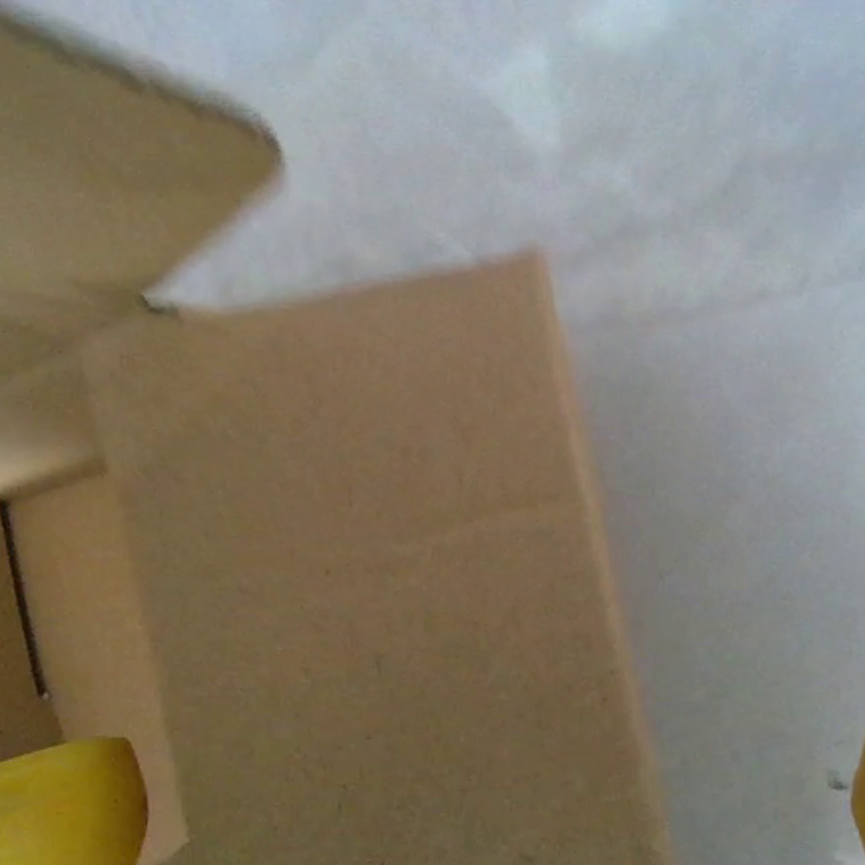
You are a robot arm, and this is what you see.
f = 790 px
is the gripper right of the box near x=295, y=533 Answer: Yes
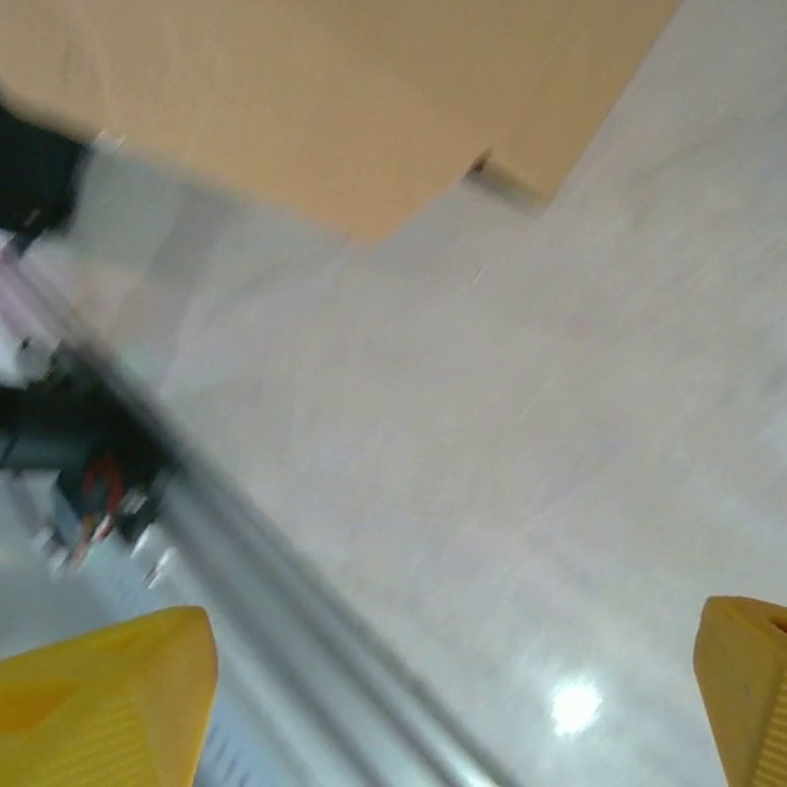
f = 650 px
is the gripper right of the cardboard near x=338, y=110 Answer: Yes
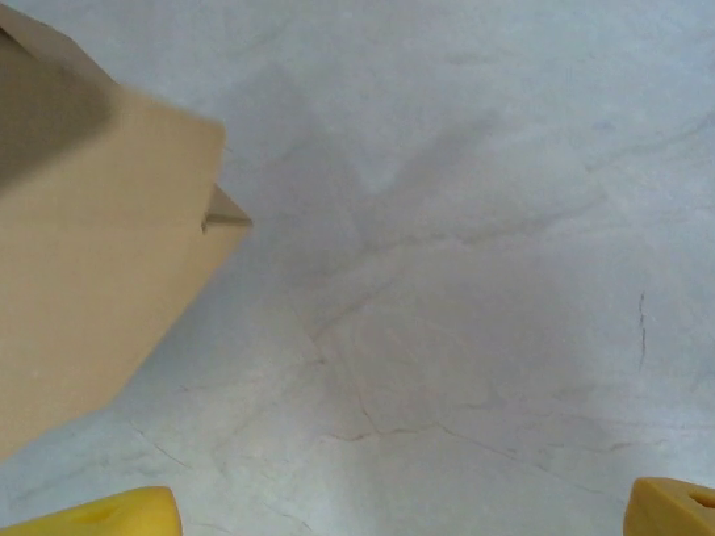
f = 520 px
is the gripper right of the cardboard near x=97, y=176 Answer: Yes
